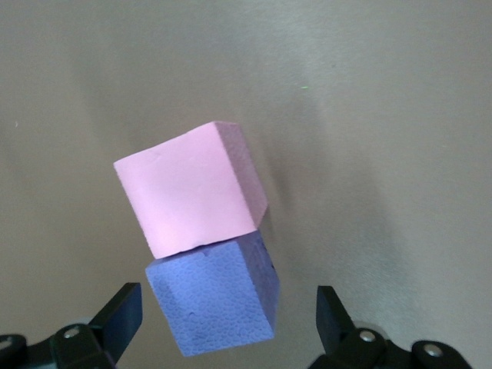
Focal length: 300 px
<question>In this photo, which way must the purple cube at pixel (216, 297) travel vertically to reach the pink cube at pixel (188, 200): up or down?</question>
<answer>up</answer>
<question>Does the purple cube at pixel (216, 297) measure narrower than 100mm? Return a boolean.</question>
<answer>true</answer>
